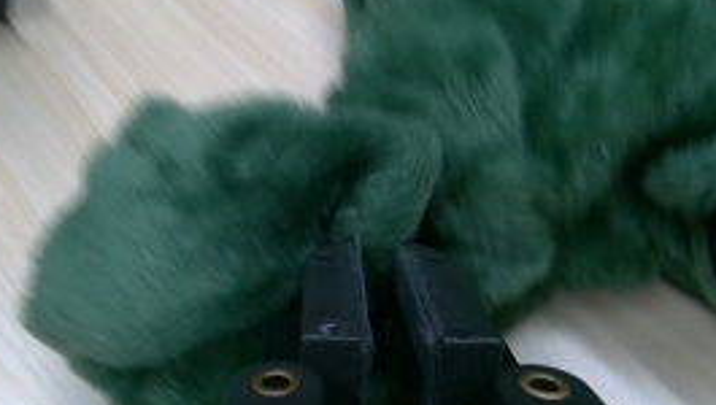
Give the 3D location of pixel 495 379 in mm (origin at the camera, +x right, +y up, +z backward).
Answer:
(17, -21, -71)

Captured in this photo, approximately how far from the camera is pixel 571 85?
0.117 meters

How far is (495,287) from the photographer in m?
0.101

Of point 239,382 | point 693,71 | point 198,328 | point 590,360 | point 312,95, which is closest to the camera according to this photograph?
point 239,382

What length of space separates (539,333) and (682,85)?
63 mm

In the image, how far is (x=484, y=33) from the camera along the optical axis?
0.127m

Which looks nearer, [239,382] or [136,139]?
[239,382]

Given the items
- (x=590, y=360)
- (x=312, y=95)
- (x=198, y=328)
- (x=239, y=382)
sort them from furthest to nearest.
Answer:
(x=312, y=95)
(x=590, y=360)
(x=198, y=328)
(x=239, y=382)

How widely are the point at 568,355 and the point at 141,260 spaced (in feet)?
0.329

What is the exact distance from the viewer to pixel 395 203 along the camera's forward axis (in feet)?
0.311

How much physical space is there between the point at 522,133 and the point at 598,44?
22 mm

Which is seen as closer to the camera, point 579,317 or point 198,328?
point 198,328

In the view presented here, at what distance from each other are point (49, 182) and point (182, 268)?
0.109 meters

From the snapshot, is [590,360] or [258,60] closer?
[590,360]

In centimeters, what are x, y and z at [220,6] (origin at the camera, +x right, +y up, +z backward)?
(-4.9, 6.9, -21.1)

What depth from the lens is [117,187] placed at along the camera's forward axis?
0.327ft

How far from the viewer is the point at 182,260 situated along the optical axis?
3.58 inches

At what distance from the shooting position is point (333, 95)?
0.387 ft

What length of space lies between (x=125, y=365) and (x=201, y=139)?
0.039 meters

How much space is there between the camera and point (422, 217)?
101 mm

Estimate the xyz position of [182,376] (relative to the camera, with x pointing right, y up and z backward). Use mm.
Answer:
(-29, -29, -95)

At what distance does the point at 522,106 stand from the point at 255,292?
66 mm

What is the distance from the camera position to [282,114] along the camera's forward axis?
0.096 metres
